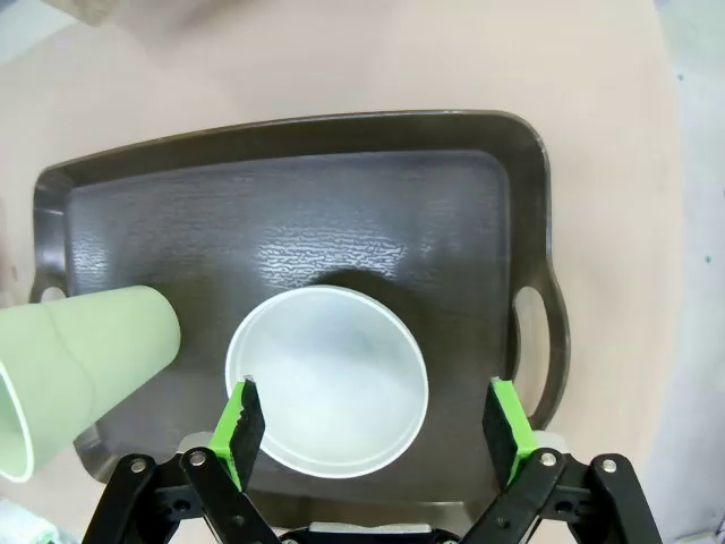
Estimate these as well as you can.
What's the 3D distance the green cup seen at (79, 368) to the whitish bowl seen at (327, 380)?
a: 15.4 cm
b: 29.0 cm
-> a: 15.4 cm
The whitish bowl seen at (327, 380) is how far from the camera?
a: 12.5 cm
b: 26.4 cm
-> b: 26.4 cm
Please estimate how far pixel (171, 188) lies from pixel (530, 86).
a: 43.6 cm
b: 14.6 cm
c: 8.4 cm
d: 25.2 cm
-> d: 25.2 cm
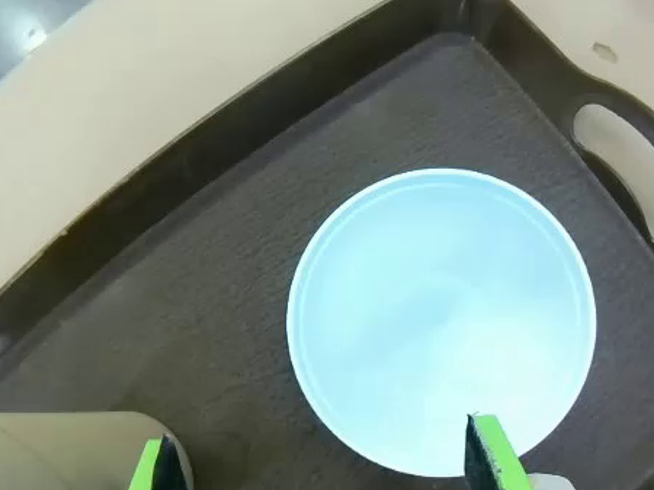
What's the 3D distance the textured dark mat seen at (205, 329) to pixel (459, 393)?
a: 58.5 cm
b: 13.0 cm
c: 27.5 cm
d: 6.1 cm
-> b: 13.0 cm
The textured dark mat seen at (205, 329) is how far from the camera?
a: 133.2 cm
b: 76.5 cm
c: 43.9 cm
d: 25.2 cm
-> d: 25.2 cm
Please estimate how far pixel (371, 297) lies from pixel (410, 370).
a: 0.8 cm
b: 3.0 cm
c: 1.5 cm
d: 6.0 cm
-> b: 3.0 cm
